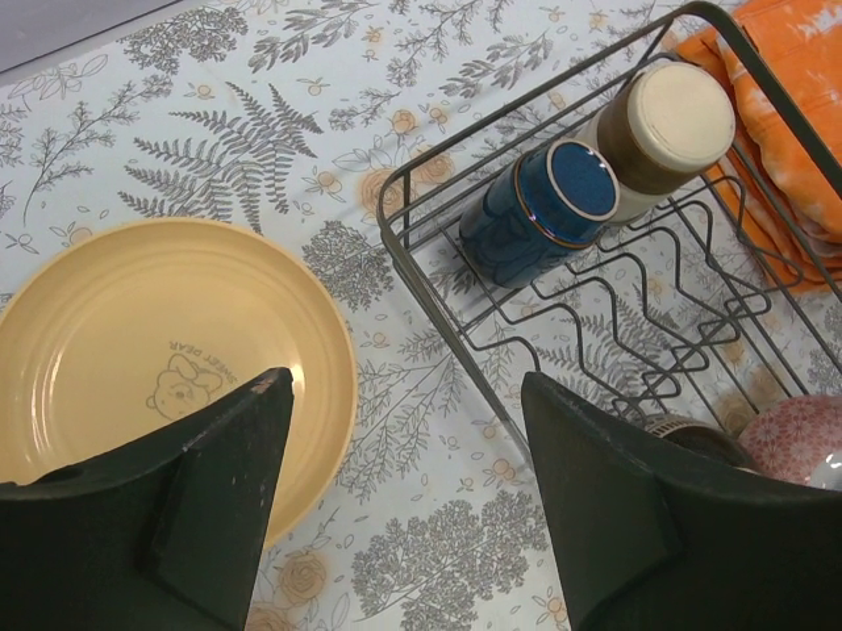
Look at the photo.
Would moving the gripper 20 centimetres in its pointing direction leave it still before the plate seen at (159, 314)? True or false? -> false
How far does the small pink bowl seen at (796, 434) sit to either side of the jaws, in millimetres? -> right by 247 millimetres
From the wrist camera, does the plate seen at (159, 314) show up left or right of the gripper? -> left
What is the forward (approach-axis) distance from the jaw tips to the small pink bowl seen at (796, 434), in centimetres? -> approx. 7.2 centimetres
